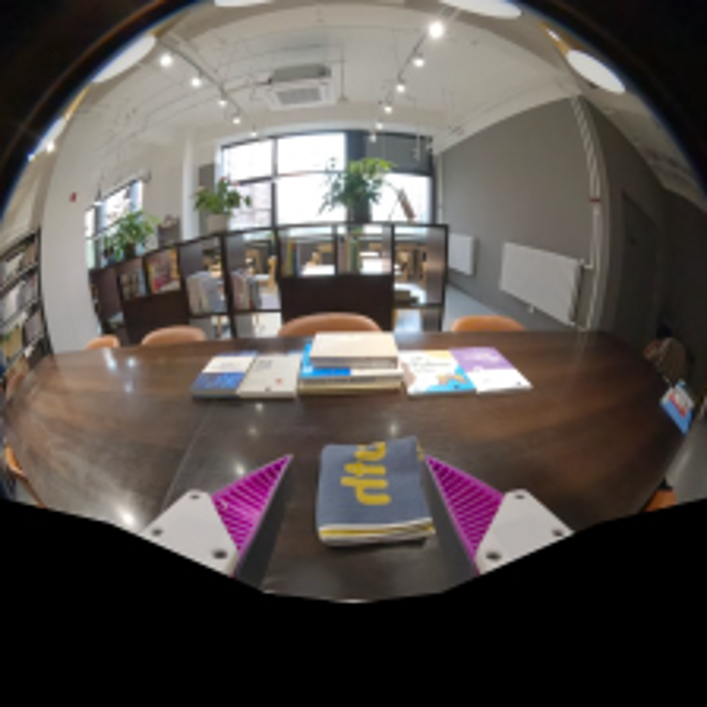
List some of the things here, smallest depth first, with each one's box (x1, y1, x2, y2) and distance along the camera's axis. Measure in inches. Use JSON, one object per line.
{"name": "stack of books", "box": [316, 436, 436, 546], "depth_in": 14.8}
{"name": "blue and white book", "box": [300, 344, 404, 385], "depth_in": 27.0}
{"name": "stack of books", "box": [300, 331, 404, 395], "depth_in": 27.8}
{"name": "blue and white book", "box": [189, 350, 259, 398], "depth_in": 28.1}
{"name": "beige book", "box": [309, 331, 398, 369], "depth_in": 29.1}
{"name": "blue and white book", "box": [401, 350, 477, 398], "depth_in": 29.7}
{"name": "purple and white book", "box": [451, 347, 533, 395], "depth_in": 30.5}
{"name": "orange chair", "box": [142, 325, 205, 347], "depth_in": 41.8}
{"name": "orange chair", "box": [278, 312, 382, 338], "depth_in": 43.0}
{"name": "orange chair", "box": [451, 316, 527, 331], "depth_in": 44.4}
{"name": "green potted plant", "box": [319, 158, 395, 224], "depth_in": 60.0}
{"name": "green potted plant", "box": [196, 177, 252, 234], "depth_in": 65.2}
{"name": "dark wooden bookshelf", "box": [88, 221, 448, 344], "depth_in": 66.6}
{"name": "white radiator", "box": [499, 243, 581, 325], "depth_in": 94.5}
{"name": "white radiator", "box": [448, 234, 477, 275], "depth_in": 177.5}

